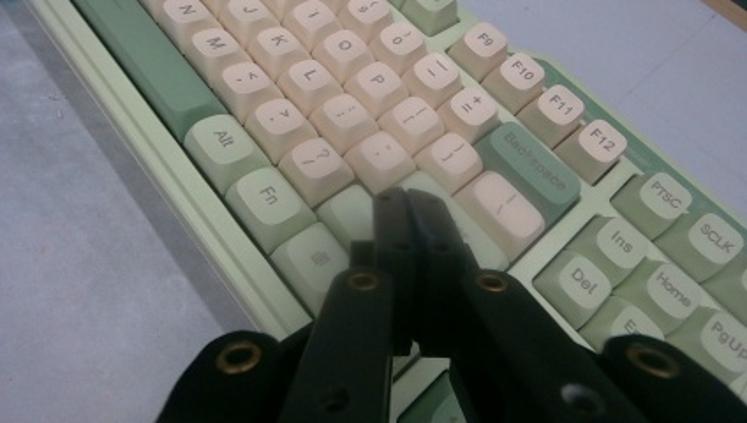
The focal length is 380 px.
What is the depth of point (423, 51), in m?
0.143
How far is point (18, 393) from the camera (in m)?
0.099
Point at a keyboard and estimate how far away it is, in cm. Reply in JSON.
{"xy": [370, 97], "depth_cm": 13.2}
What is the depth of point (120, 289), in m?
0.115
